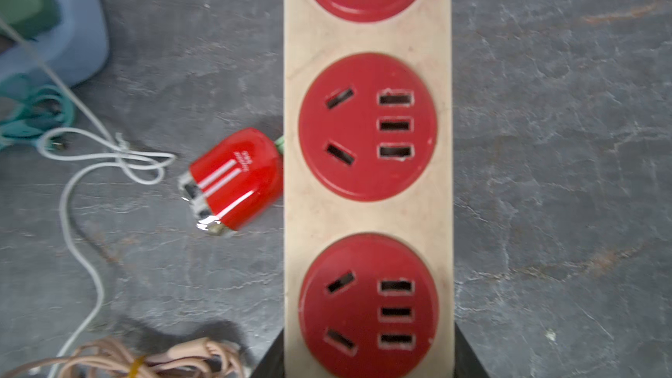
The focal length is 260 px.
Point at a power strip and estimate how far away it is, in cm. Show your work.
Position in the image: (367, 218)
Edges: (284, 193), (452, 192)
Apparent span = √((452 - 284)² + (193 - 192)²) = 168 px
True span ≈ 4.3 cm
Distance from the camera = focal length × true span / apparent span = 260 × 4.3 / 168 = 6.7 cm
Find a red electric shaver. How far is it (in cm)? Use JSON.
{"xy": [237, 178], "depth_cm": 17.6}
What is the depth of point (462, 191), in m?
0.191
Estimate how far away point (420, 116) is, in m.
0.065
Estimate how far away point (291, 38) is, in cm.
7.0
